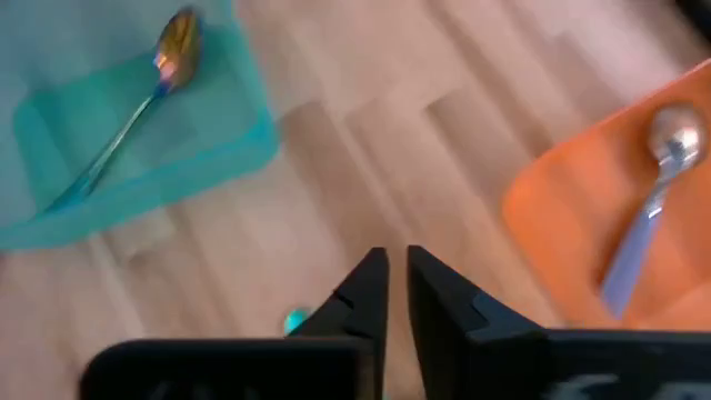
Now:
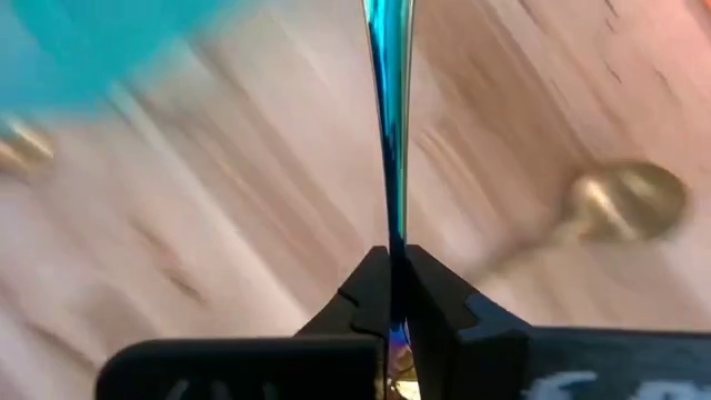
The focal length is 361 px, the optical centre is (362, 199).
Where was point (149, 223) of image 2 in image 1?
[70, 348]
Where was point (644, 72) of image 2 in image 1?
[482, 274]
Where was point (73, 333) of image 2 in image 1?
out of view
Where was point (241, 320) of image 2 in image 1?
out of view
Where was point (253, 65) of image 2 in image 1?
[207, 226]
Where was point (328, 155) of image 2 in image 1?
[252, 304]
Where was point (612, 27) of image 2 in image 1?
[461, 241]
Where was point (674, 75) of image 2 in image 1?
[500, 278]
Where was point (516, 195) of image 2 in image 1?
[396, 354]
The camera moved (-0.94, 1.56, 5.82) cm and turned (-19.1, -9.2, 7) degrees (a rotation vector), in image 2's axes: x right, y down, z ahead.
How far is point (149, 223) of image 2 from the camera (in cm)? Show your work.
Same point in image 1: (70, 348)
Lens distortion: small
Without the rotation = (70, 348) rotated by (19.1, 9.2, -7) degrees = (183, 237)
Shift in x = 183 - 149 = 34 px
Pixels from centre = 183 - 362 = -179 px
Depth = (focal length * move right - pixels from centre * move ahead) / shift = (361 * (-0.94) - (-179) * 5.82) / 34 = (-339.34 - (-1041.78)) / 34 = 702.44 / 34 = 20.7 cm
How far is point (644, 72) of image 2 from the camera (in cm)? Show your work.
Same point in image 1: (482, 274)
Lens distortion: small
Without the rotation = (482, 274) rotated by (19.1, 9.2, -7) degrees = (551, 133)
Shift in x = 551 - 644 = -93 px
Pixels from centre = 551 - 362 = 189 px
Depth = (focal length * move right - pixels from centre * move ahead) / shift = (361 * (-0.94) - 189 * 5.82) / (-93) = (-339.34 - 1099.98) / (-93) = -1439.32 / (-93) = 15.5 cm
